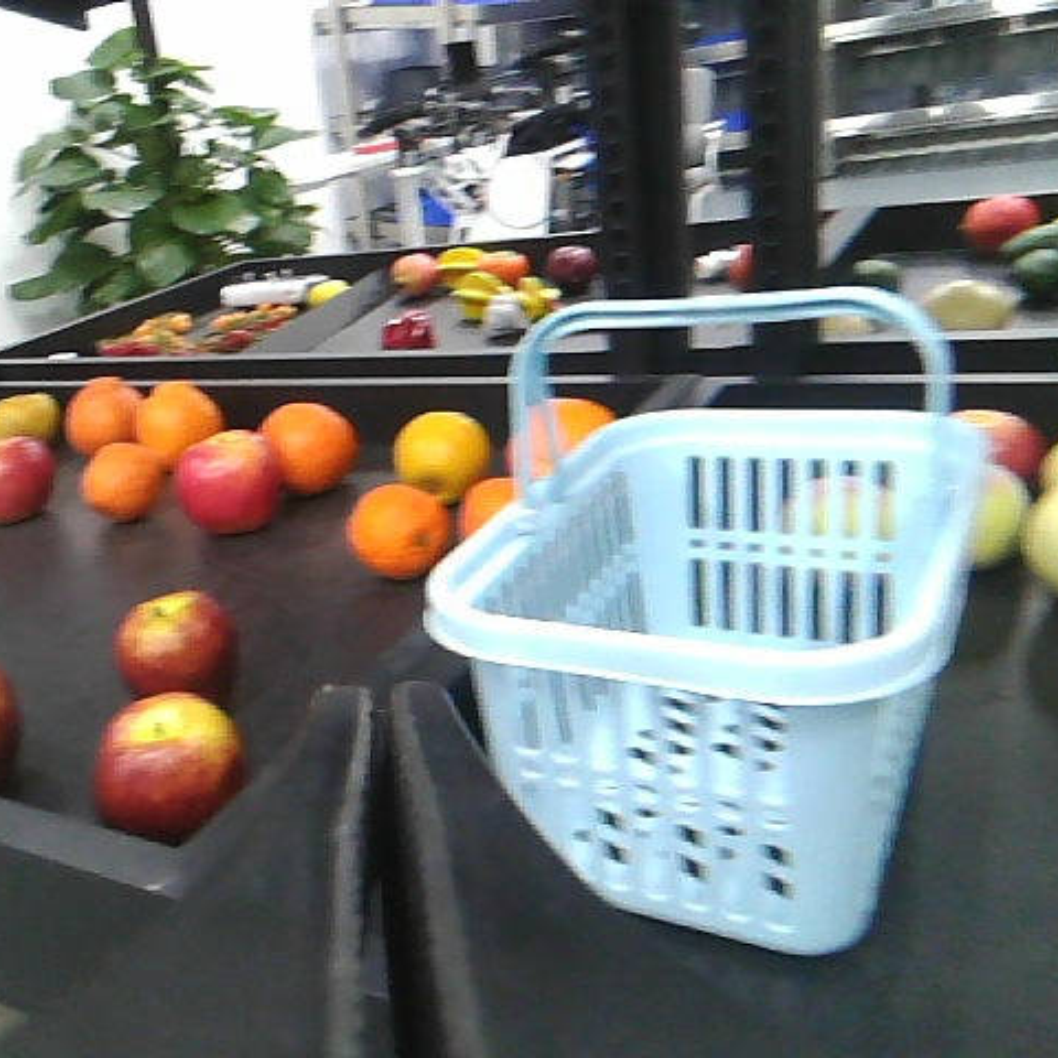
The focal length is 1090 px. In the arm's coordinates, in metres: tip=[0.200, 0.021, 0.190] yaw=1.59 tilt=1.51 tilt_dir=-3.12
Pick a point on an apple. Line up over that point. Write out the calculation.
Apple: pixel (168, 770)
Spot straight below the gripper: below the image
Error right in the image ≈ -0.125 m
Error up in the image ≈ 0.328 m
Image right, in the arm's axes = (cos(yaw), sin(yaw)) = (cos(1.59), sin(1.59)) = (-0.019, 1.000)
Image up, in the arm's axes = (-sin(yaw), cos(yaw)) = (-1.000, -0.019)
Move = error right × image right + error up × image up = -0.125 × (-0.019, 1.000) + 0.328 × (-1.000, -0.019) = (-0.326, -0.131) m
Target = tip + move = (0.200, 0.021) + (-0.326, -0.131) = (-0.126, -0.110) m
Distance to move = √((-0.326)² + (-0.131)²) = 0.351 m
Lined up to begin with (within 0.02 m)? 0.351 ≥ 0.02, so no
